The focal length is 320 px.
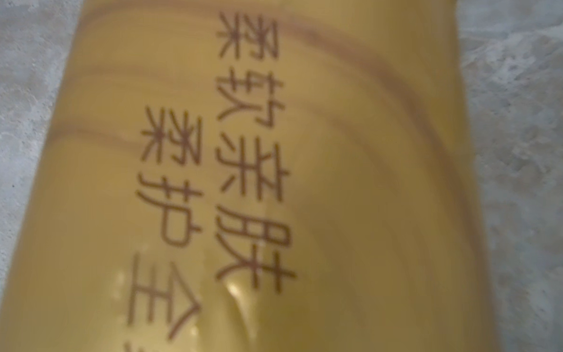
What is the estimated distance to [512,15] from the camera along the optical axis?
15.8cm

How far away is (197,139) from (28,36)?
0.615ft

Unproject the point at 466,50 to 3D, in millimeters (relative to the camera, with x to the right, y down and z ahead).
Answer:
(78, -50, 153)

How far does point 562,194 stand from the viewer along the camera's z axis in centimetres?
13.2

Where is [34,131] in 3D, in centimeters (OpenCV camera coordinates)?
(-12.5, -2.1, 14.6)

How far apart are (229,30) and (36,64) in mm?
161

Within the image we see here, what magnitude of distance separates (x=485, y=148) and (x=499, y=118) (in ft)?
0.046

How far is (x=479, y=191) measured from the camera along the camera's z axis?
0.133 m

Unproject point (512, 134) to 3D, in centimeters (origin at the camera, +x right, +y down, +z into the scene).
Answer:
(8.8, -1.5, 14.0)

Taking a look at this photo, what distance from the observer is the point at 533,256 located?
0.124 m

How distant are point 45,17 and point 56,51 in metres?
0.027

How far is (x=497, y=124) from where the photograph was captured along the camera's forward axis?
0.141m

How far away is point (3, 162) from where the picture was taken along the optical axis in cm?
14.0

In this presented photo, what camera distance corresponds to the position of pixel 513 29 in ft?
0.512

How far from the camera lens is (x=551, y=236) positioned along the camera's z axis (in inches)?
4.99

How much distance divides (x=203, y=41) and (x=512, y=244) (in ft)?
0.409

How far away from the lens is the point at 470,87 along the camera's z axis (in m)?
0.147
